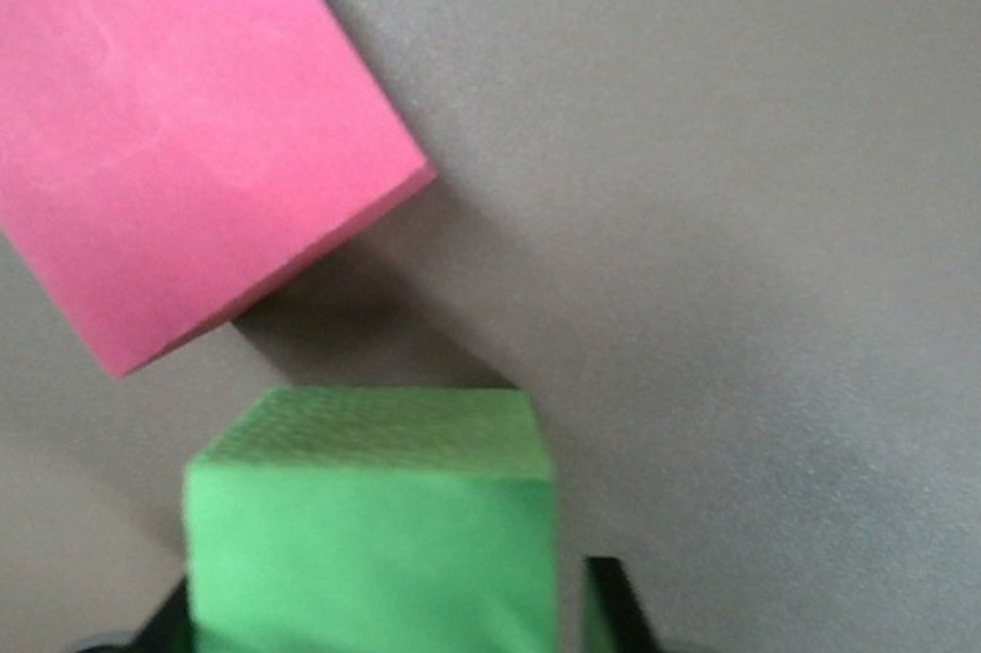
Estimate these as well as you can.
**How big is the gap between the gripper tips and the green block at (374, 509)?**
Approximately 2.2 inches

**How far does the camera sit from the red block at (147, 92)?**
Approximately 4.3 inches

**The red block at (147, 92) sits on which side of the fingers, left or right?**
Left

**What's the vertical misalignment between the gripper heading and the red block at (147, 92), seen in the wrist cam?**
Up: 3.9 inches

